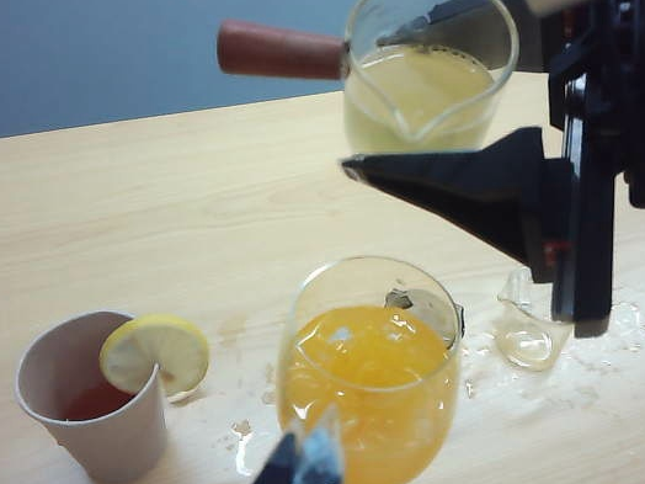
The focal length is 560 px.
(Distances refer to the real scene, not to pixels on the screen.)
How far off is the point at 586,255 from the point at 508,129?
0.550 m

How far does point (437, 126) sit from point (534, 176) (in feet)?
0.127

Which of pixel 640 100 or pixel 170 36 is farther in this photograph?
pixel 170 36

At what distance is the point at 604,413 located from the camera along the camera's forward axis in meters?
0.400

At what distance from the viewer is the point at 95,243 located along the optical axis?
1.710 ft

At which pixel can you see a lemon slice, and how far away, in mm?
(156, 354), 320 mm

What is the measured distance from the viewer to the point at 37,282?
1.596 feet

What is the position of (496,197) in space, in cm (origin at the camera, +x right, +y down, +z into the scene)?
(5.6, -1.4, 17.7)

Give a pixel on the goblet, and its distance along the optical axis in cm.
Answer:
(369, 367), 23.4 cm

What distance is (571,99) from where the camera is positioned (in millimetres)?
185

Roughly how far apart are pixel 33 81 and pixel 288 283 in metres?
0.672

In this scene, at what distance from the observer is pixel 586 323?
0.163 meters

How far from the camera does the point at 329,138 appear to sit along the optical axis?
2.144 feet

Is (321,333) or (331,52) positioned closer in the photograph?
(331,52)

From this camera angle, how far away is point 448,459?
0.374 metres

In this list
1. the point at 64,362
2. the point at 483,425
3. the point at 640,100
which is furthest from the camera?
the point at 483,425

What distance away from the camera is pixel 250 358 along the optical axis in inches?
17.02

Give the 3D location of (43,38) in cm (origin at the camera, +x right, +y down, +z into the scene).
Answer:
(-42.3, -30.9, 87.6)

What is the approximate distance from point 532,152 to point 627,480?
0.306m
